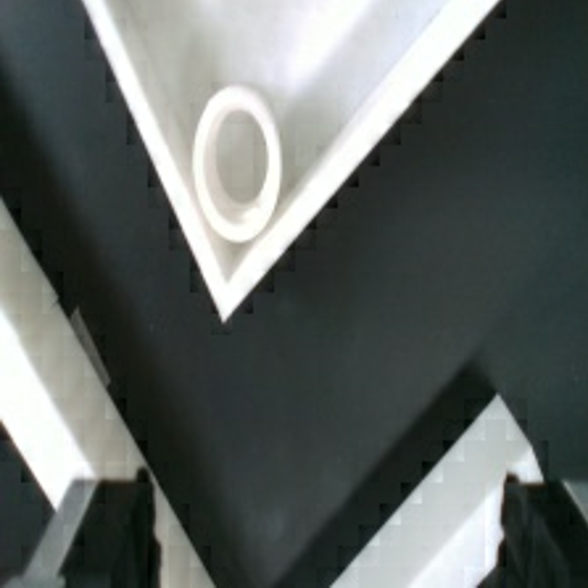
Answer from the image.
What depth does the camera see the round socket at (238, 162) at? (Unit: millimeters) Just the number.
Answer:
176
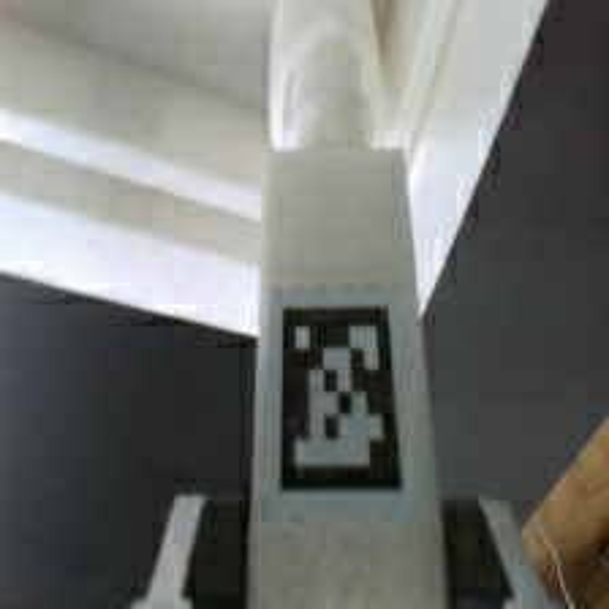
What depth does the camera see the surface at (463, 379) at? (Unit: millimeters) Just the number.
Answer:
221
